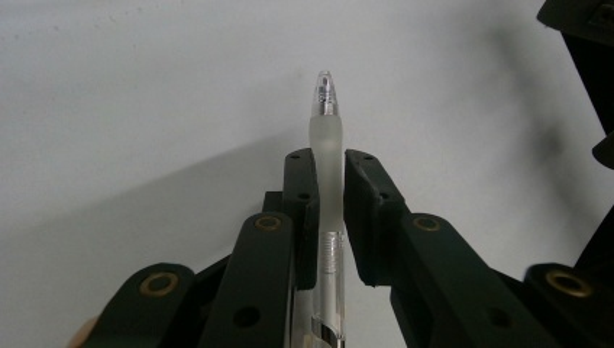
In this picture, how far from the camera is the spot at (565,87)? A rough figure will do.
About 29 centimetres.
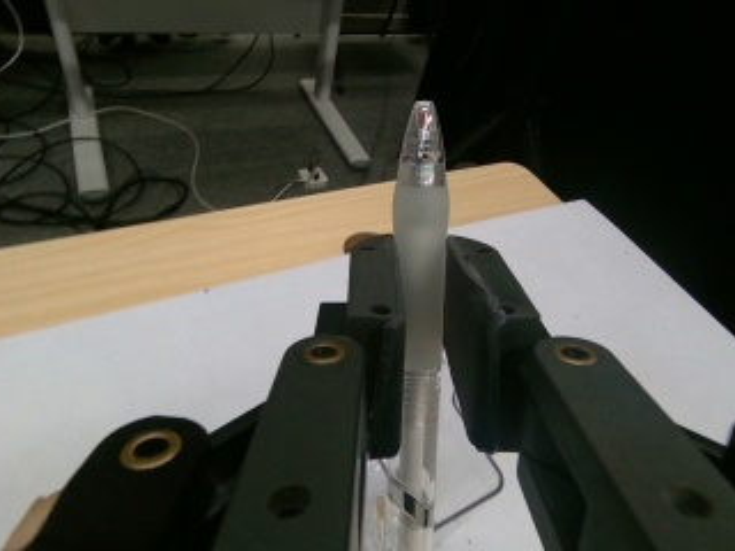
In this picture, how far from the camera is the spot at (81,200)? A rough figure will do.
About 127 centimetres.
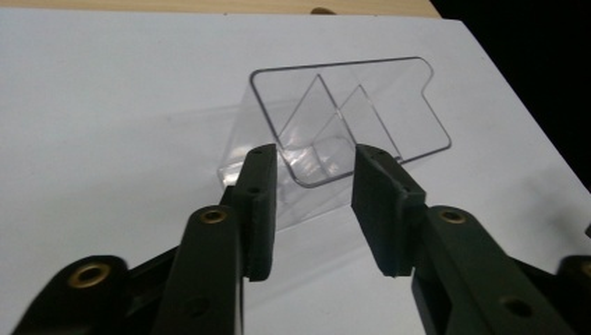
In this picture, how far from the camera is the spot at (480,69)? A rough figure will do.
About 43 centimetres.
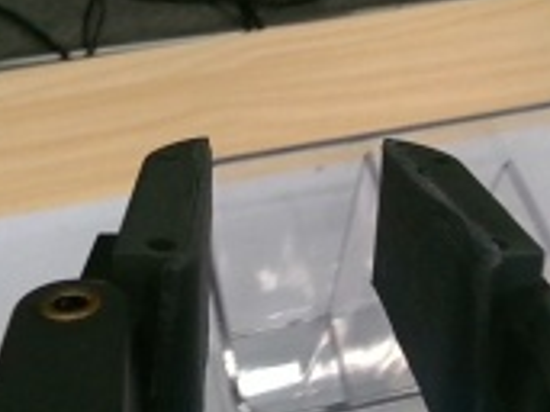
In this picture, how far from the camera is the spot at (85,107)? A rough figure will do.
About 33 centimetres.
